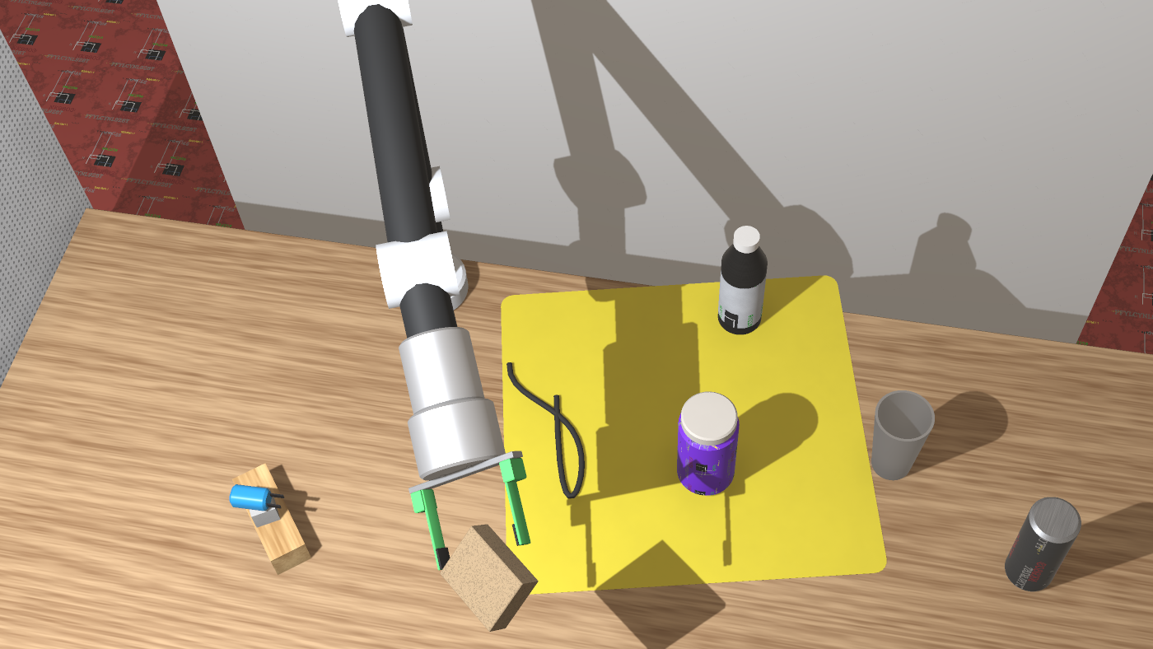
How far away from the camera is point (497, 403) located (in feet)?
5.816

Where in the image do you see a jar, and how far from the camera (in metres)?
[707, 443], 1.587 metres

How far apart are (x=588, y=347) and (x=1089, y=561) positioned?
0.632m

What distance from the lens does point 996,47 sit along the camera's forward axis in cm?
188.7

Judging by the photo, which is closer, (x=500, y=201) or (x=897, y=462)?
(x=897, y=462)

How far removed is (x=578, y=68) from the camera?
2076 mm

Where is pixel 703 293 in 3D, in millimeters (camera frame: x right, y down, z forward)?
(161, -39, 1848)

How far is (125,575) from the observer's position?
166.9 centimetres

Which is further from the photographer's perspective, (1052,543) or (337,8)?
(337,8)

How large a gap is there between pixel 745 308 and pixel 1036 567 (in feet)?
1.474

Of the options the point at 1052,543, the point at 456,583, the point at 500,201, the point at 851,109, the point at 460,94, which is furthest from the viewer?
the point at 500,201

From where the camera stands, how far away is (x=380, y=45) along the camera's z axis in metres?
1.484

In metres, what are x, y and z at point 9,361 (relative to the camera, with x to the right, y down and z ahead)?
(-0.711, 0.046, 1.829)

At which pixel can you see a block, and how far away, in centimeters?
[279, 532], 164.8 centimeters

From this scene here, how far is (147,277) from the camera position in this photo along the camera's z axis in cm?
190.0

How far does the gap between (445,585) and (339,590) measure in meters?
0.120

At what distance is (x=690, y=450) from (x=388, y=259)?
16.62 inches

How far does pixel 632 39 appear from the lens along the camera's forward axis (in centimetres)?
200.5

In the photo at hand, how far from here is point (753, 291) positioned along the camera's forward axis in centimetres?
173.7
